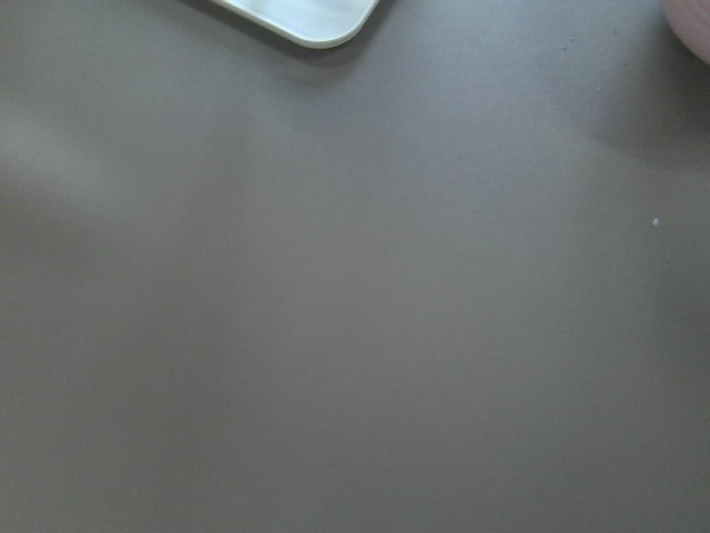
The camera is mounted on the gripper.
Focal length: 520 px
(1) Distance of pixel 629,414 from the lens?
A: 32.7 centimetres
B: 67.0 centimetres
Solution: A
(2) Distance of pixel 506,385 from the lens?
A: 7.9 centimetres
B: 66.9 centimetres
C: 16.1 centimetres
D: 32.8 centimetres
Solution: D
(3) How far off is pixel 17,223 from whoever took this picture?
A: 156.7 centimetres
B: 335.6 centimetres
C: 34.1 centimetres
D: 73.1 centimetres
Solution: C
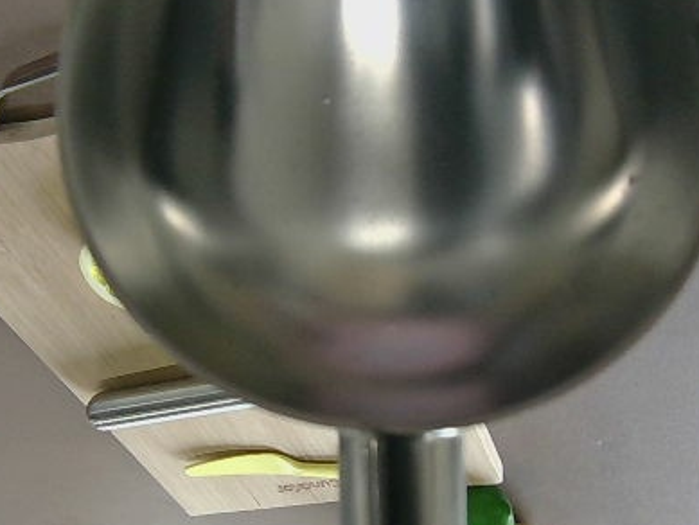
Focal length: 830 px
(4) Distance of pixel 207,462 from the lens?
A: 29.4 centimetres
B: 54.2 centimetres
Solution: B
(5) Distance of pixel 105,509 from the lens?
A: 64.5 centimetres
B: 114.2 centimetres
Solution: A
(6) How far off is pixel 647,213 from whoever took this picture?
A: 6.8 centimetres
B: 10.5 centimetres
Solution: B
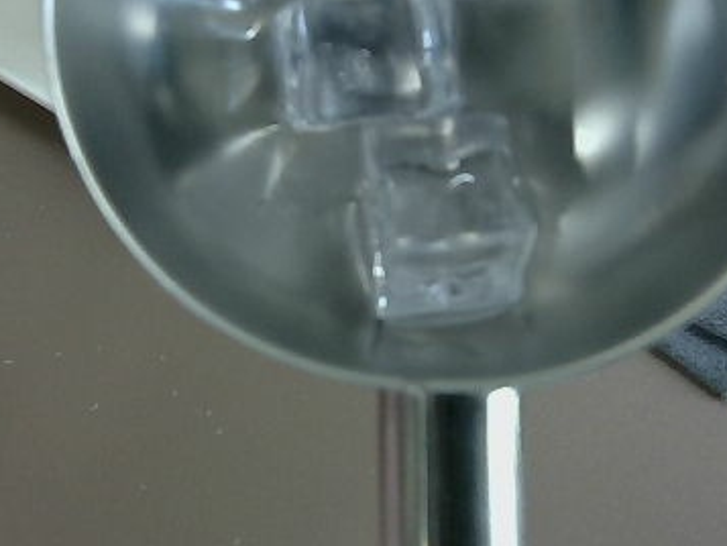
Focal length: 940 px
(7) Distance of pixel 544,159 from the lens?
A: 12.4 centimetres
B: 25.7 centimetres
Solution: A
(8) Distance of pixel 699,253 from the lens?
A: 7.9 centimetres
B: 12.1 centimetres
Solution: B
(9) How far off is pixel 581,355 from whoever took this picture?
A: 19.9 centimetres
B: 6.3 centimetres
C: 11.2 centimetres
Solution: C
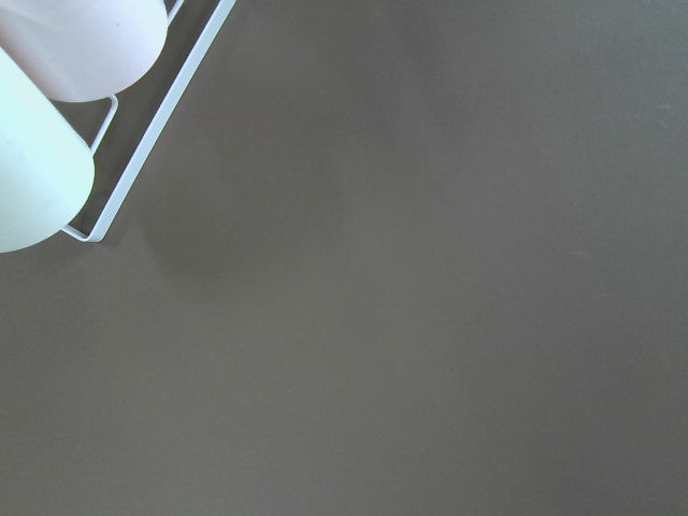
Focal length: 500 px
(10) Distance of pixel 459,127 from the lens?
A: 63.6 centimetres
B: 30.9 centimetres
C: 130.9 centimetres
Solution: B
(11) Distance of pixel 458,67 from the lens?
A: 30.9 centimetres
B: 52.4 centimetres
Solution: A
(12) How far off is pixel 389,113 from whoever took this picture?
A: 31.2 centimetres
B: 55.4 centimetres
C: 98.4 centimetres
Solution: A
